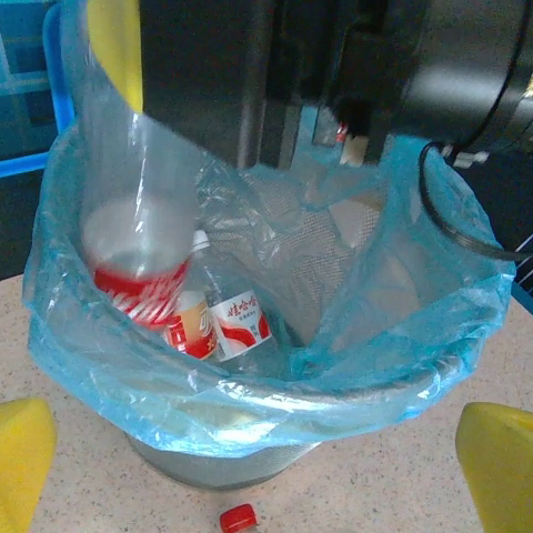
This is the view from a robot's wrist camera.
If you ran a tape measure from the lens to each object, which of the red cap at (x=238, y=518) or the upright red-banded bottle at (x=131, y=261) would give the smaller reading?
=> the upright red-banded bottle
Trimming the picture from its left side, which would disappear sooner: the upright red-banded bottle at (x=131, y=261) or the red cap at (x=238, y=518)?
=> the upright red-banded bottle
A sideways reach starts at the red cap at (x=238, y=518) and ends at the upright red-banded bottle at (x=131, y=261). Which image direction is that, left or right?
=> left
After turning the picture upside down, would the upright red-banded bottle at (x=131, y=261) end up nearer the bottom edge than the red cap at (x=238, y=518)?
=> yes
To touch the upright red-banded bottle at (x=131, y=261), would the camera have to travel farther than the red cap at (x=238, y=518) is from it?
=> no
